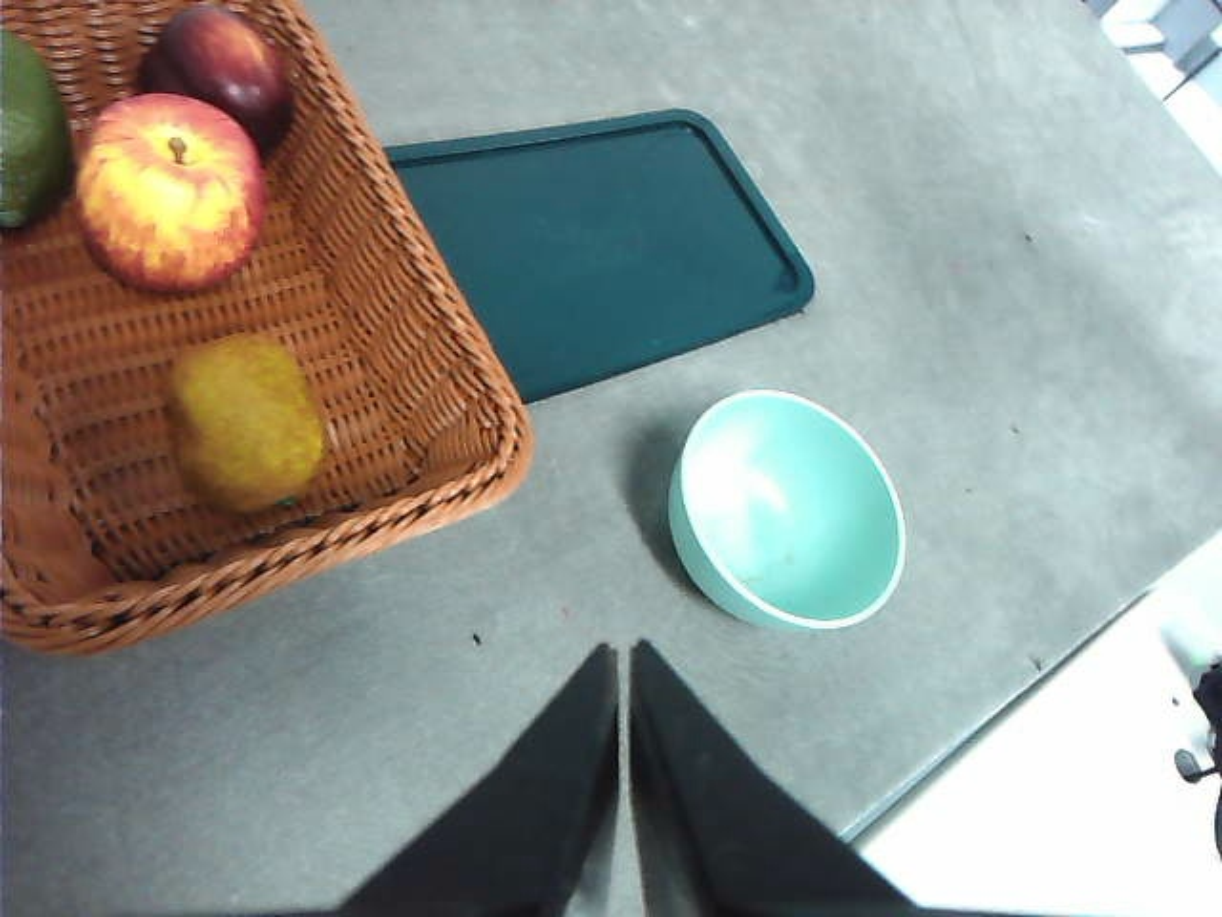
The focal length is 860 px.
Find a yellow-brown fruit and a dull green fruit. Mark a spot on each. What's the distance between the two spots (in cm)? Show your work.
Yellow-brown fruit: at (245, 423), depth ≈ 32.0 cm
Dull green fruit: at (29, 130), depth ≈ 33.7 cm
Difference across the image ≈ 14.7 cm
Depth difference = 33.7 - 32.0 = 1.7 cm
Total distance = sqrt(difference across the image^2 + depth difference^2) = sqrt(14.7^2 + 1.7^2) = 14.8 cm
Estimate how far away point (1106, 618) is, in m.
0.530
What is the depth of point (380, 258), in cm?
38.8
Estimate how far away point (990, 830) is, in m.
0.432
